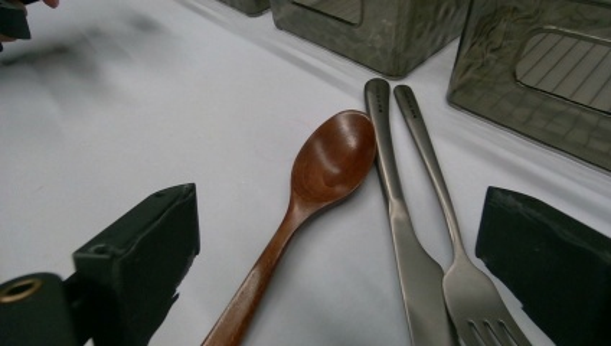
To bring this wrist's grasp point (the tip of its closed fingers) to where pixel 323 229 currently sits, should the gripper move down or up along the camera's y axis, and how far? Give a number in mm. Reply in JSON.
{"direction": "down", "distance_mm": 22}

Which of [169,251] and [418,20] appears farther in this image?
[418,20]

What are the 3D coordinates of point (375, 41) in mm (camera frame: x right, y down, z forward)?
(49, -92, 218)

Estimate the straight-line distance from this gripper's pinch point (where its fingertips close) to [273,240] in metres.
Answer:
0.05

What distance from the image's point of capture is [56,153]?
22.7 cm

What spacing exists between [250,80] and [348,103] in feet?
0.28

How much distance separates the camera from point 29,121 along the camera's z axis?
25.8 cm

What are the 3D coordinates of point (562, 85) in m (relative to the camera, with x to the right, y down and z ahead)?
(0.167, -0.057, 0.202)

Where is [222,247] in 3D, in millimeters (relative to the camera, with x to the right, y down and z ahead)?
(-42, 38, 161)

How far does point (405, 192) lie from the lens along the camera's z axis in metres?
0.17

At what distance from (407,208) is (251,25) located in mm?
252

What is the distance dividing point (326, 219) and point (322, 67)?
5.52 inches

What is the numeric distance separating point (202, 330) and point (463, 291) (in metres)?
0.11

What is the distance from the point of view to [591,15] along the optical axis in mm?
129

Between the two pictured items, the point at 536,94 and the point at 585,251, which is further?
the point at 536,94

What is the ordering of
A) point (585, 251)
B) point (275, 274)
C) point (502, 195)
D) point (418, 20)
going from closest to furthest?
point (585, 251) → point (502, 195) → point (275, 274) → point (418, 20)

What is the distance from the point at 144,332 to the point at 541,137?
0.20 meters

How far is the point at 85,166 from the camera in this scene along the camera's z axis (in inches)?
8.42

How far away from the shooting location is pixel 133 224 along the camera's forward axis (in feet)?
0.21

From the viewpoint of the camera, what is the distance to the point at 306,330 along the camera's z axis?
13.0cm

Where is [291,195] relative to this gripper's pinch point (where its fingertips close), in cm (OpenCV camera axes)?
(-1.6, 0.5, 5.1)

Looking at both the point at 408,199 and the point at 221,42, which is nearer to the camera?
the point at 408,199

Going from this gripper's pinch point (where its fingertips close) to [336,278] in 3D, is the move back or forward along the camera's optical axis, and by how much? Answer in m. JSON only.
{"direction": "forward", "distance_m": 0.030}

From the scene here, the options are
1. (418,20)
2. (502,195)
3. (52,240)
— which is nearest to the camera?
(502,195)

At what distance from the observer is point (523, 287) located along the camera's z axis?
0.08m

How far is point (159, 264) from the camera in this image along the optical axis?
6.7cm

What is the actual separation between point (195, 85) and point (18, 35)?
0.396 feet
